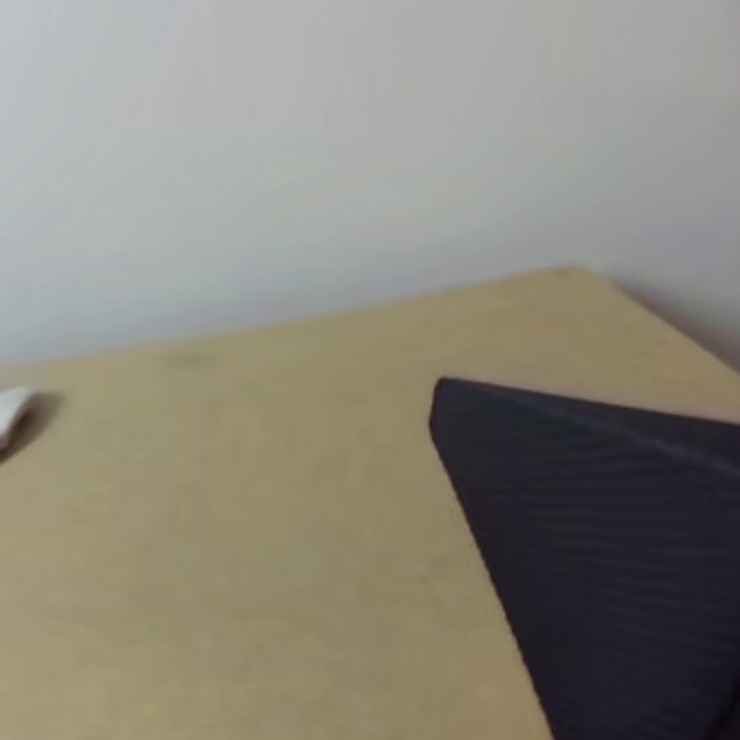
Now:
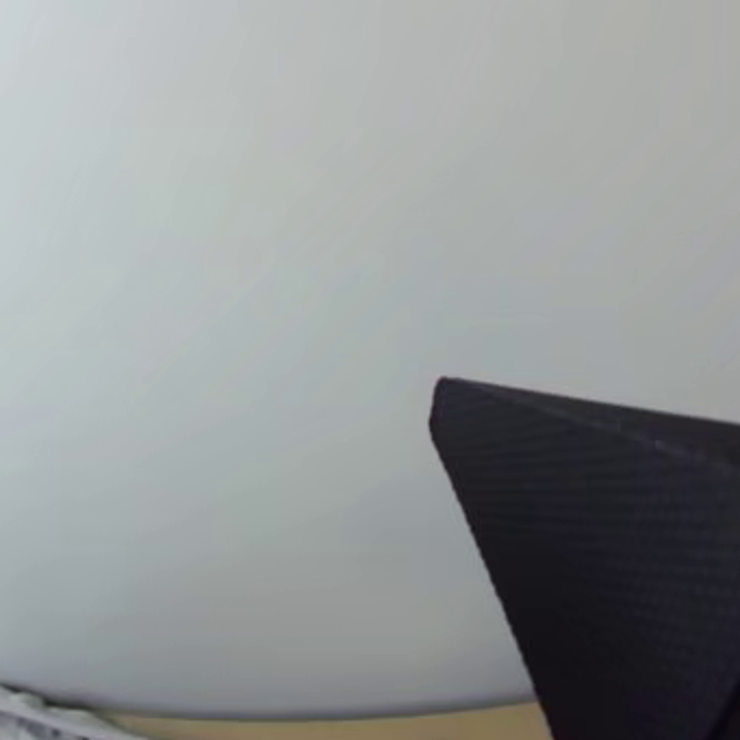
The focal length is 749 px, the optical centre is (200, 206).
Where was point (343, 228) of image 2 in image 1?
out of view
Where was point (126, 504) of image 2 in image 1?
out of view
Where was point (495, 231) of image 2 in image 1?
out of view
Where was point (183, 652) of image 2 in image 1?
out of view
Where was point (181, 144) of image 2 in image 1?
out of view
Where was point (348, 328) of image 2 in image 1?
out of view
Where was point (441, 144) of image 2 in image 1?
out of view
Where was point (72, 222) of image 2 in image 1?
out of view
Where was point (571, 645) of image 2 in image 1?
on the gripper
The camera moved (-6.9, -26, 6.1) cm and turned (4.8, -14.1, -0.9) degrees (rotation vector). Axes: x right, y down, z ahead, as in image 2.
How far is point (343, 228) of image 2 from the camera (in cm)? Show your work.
Match in image 1: out of view, so can't triangulate
Depth by eye: about 49.4 cm
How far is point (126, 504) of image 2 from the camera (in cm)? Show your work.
Match in image 1: out of view, so can't triangulate
Depth by eye: about 55.8 cm
